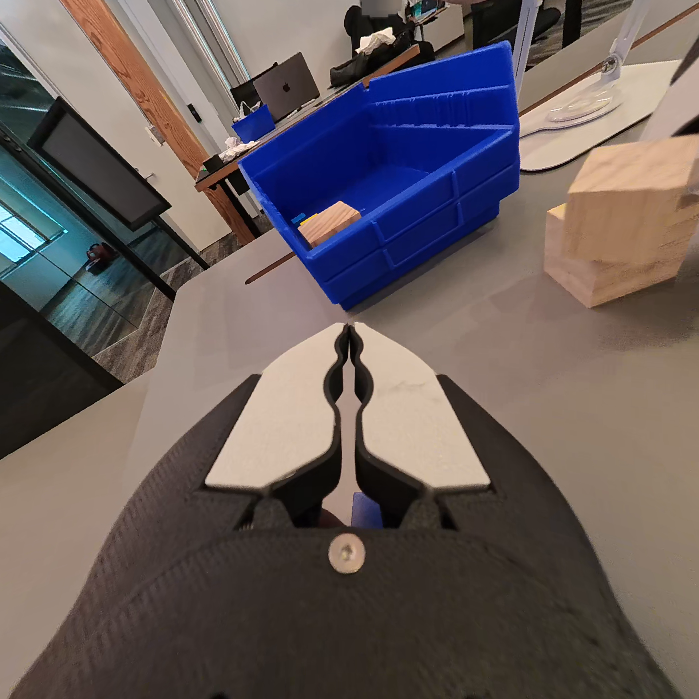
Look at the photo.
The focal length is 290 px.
Of the two, pixel [352, 62] and pixel [131, 216], which one is farther back?
pixel [352, 62]
Roughly how far is pixel [352, 61] from pixel [131, 216] in the actual scene?
about 1.27 m
Of pixel [655, 328] and pixel [252, 40], is the latter farther from the camera?
yes
how much deeper in the frame is pixel [42, 305] than pixel [352, 61]
about 3.18 m
What's the depth of pixel [45, 211] in this frame?
about 4.68 m
I want to know how far pixel [252, 40] is from pixel [655, 328].
about 4.72 m
Calculate the distance from pixel [352, 62] to pixel [42, 305].
about 5.82 m
